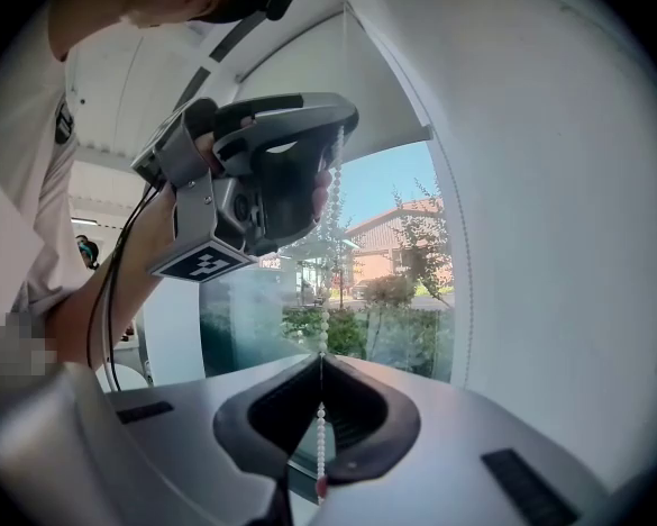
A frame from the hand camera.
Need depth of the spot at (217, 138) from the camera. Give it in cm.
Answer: Depth: 9.6 cm.
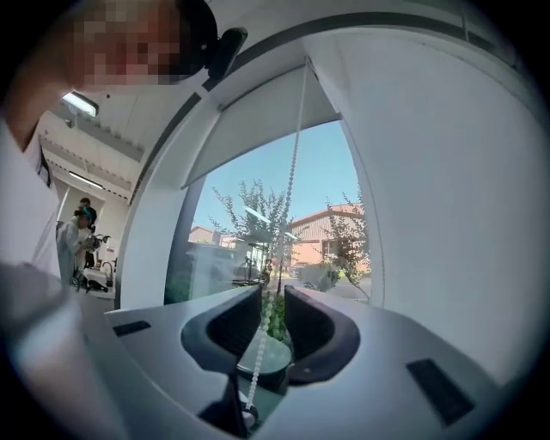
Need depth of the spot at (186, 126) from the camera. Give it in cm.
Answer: Depth: 63.0 cm.
